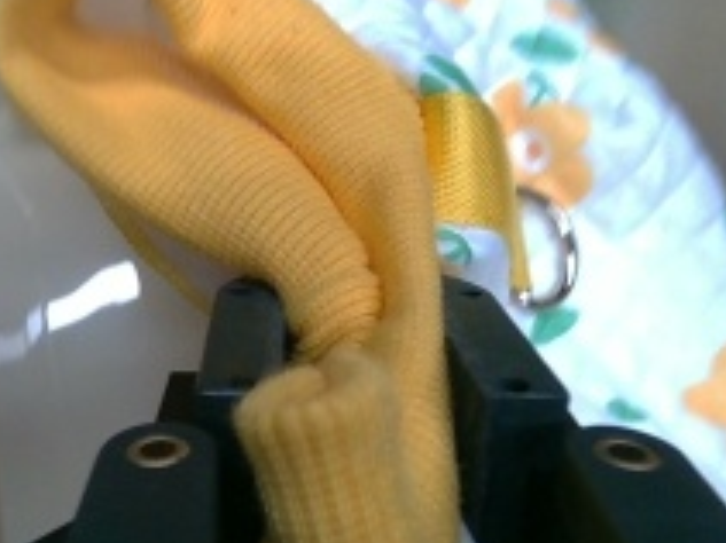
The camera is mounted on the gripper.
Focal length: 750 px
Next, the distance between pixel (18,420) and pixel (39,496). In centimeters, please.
about 1.7 cm

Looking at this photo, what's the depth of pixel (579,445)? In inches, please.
about 3.0 in

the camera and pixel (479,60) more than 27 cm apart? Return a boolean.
false

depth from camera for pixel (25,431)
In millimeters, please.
about 158 mm

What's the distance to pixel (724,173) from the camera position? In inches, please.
about 7.1 in

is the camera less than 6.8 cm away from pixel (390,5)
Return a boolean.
false

